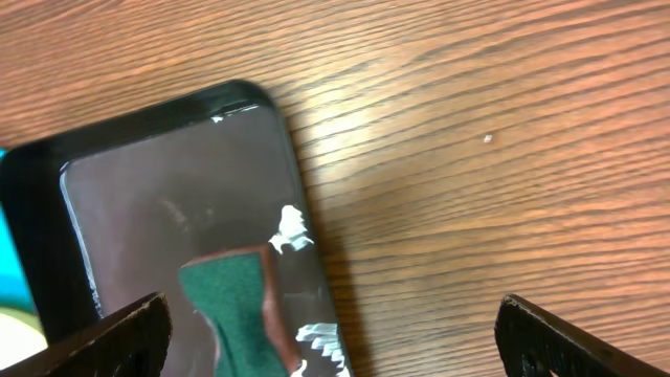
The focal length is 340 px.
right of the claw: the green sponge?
No
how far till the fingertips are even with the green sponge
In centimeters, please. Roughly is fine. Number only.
10
